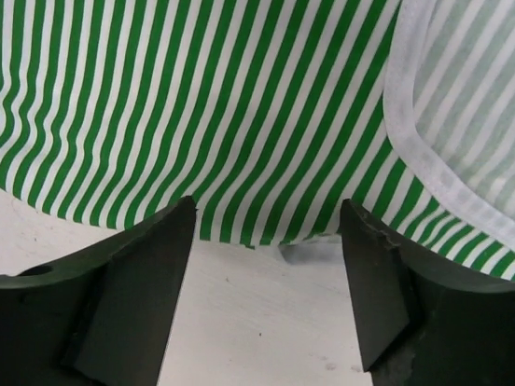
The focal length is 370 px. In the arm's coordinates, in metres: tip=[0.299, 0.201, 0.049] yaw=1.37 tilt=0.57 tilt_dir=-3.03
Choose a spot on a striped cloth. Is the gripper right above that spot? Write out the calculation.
Striped cloth: at (158, 71)
Where the gripper would land: (281, 179)
Offset right in the image ~ -0.060 m
Offset up in the image ~ 0.050 m
Image right, in the arm's axes = (cos(yaw), sin(yaw)) = (cos(1.37), sin(1.37)) = (0.199, 0.980)
Image up, in the arm's axes = (-sin(yaw), cos(yaw)) = (-0.980, 0.199)
Move = offset right * image right + offset up * image up = -0.060 * (0.199, 0.980) + 0.050 * (-0.980, 0.199) = (-0.061, -0.049) m
Goal = tip + move = (0.299, 0.201) + (-0.061, -0.049) = (0.238, 0.152) m
Distance to move = sqrt((-0.061)**2 + (-0.049)**2) = 0.078 m
Lined up (within 0.02 m)? 0.078 >= 0.02, so no
